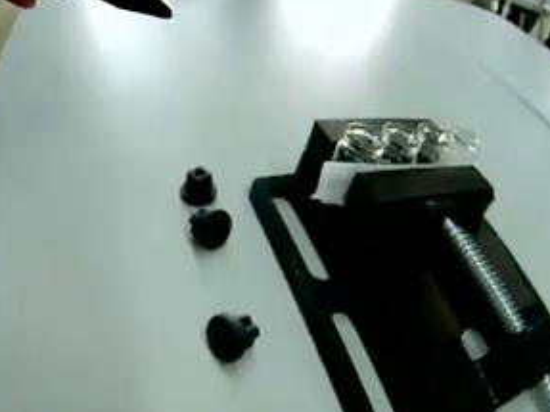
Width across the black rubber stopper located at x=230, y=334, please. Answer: Roughly 0.8 inches.
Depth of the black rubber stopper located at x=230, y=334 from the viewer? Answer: Roughly 5.8 inches.
